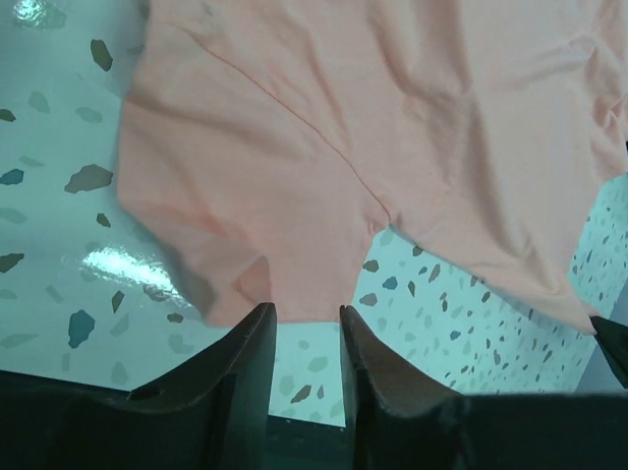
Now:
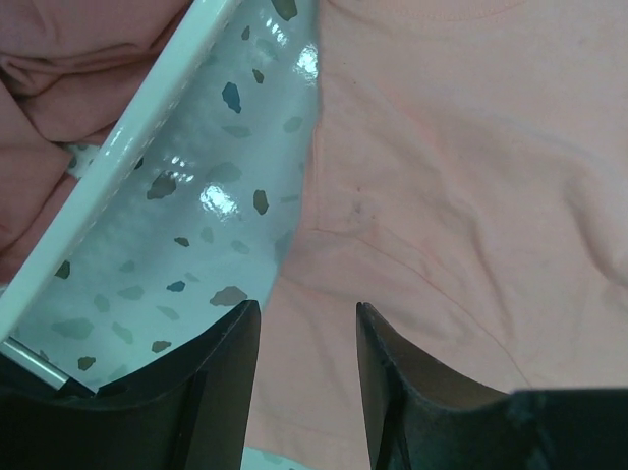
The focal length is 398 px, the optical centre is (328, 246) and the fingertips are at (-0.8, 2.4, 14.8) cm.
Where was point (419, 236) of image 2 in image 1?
[264, 55]
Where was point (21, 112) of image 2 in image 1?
out of view
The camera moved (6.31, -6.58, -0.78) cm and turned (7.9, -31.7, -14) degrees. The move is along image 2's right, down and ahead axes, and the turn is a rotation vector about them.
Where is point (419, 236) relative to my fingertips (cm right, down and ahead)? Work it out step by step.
In image 1: (264, 55)
Lens distortion: small
Without the rotation = (264, 55) rotated by (-7.9, 31.7, 14) degrees = (534, 122)
Disparity in x = 534 − 419 = 115 px
Pixels from centre = 534 − 328 = 206 px
Depth = (focal length × move right − pixels from centre × move ahead) / disparity = (398 × 6.31 − 206 × (-0.78)) / 115 = (2511.38 − (-160.68)) / 115 = 2672.06 / 115 = 23.2 cm
Right of the camera = (x − centre x) × depth / focal length = (419 − 328) × 23.2 / 398 = 5.3 cm
Down from the camera = (y − centre y) × depth / focal length = (236 − 246) × 23.2 / 398 = -0.6 cm
Offset = (right, down, depth) − fingertips = (5.3, -0.6, 23.2) − (-0.8, 2.4, 14.8) = (6.1, -3.0, 8.4) cm
Would closing now pinch that exact spot? no
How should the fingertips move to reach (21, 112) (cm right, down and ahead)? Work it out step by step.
In image 1: out of view, so can't triangulate
Depth by eye ≈ 18.0 cm
Right of the camera ≈ -14.1 cm
Down from the camera ≈ -6.2 cm
Offset = (right, down, depth) − fingertips = (-14.1, -6.2, 18.0) − (-0.8, 2.4, 14.8) = (-13.3, -8.6, 3.2) cm
Would closing now pinch that exact spot? no
